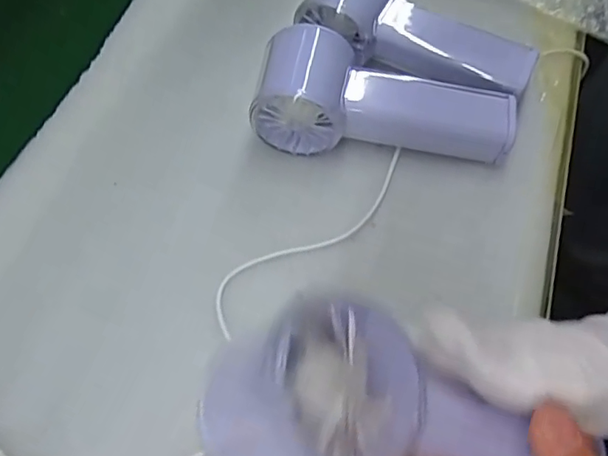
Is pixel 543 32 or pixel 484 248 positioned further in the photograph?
pixel 543 32

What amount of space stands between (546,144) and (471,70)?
6.8 centimetres

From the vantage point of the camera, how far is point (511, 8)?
15.47 inches

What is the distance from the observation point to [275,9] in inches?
18.88

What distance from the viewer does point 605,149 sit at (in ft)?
1.64

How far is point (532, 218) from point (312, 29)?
0.17 m

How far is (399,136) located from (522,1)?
0.16 meters

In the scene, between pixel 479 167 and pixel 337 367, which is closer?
pixel 337 367

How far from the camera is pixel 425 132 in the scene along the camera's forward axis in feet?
1.05

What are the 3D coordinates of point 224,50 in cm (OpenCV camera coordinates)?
(-7.6, -17.0, 52.2)

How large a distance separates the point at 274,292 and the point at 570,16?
0.951 feet

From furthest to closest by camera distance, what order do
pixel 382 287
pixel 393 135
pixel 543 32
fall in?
pixel 543 32, pixel 393 135, pixel 382 287

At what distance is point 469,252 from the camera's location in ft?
1.03

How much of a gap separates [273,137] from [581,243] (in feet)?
1.38

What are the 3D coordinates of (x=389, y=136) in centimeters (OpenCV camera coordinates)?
(5.2, -5.5, 32.7)

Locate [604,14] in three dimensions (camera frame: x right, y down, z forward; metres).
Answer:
(0.210, -0.149, 0.381)

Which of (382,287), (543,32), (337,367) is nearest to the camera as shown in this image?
(337,367)

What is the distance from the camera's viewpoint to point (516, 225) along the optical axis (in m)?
0.32

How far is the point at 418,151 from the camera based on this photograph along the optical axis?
33.1cm

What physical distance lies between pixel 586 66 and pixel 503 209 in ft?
0.48

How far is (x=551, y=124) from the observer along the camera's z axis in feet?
1.15

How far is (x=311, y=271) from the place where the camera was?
0.968 feet

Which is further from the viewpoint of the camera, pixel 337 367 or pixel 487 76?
pixel 487 76
